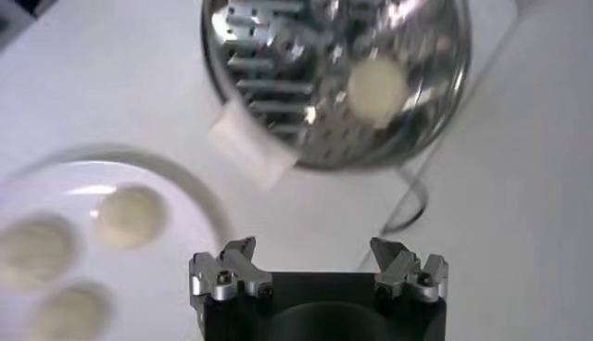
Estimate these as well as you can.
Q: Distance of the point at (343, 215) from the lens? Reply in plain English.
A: About 21.1 in from the camera.
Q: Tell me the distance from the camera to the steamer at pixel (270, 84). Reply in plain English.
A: Around 13.4 in.
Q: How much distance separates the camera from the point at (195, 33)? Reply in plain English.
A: Around 17.8 in.
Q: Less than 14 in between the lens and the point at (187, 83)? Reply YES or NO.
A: NO.
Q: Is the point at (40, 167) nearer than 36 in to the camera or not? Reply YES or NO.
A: YES.
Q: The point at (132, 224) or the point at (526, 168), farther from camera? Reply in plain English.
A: The point at (526, 168) is the farther one.
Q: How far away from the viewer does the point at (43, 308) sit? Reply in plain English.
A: About 15.2 in from the camera.
